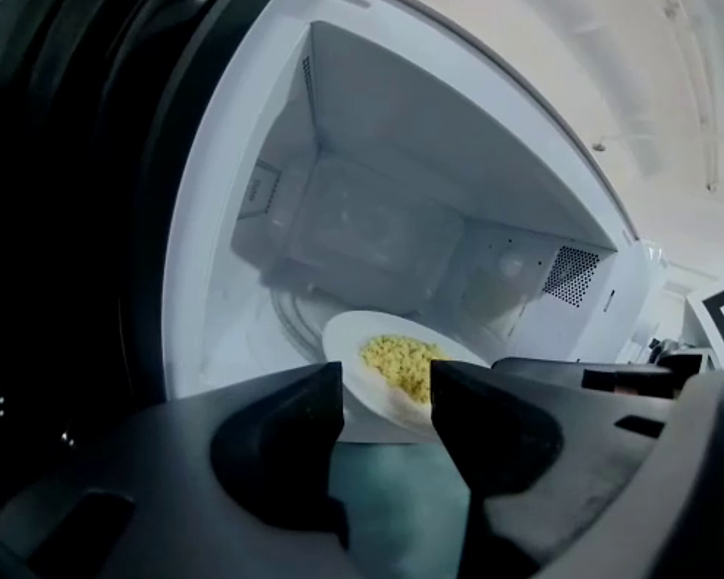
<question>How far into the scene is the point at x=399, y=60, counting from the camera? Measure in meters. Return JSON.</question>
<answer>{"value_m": 0.061}</answer>
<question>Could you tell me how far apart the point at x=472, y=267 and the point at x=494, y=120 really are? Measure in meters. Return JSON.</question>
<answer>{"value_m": 0.280}</answer>
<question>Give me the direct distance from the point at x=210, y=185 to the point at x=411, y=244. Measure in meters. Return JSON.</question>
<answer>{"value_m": 0.341}</answer>
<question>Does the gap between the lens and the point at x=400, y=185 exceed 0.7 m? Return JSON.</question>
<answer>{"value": false}</answer>
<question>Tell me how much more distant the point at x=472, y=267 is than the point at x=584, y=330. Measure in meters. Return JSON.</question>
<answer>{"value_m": 0.173}</answer>
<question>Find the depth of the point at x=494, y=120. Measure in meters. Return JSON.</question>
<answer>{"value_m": 0.073}</answer>
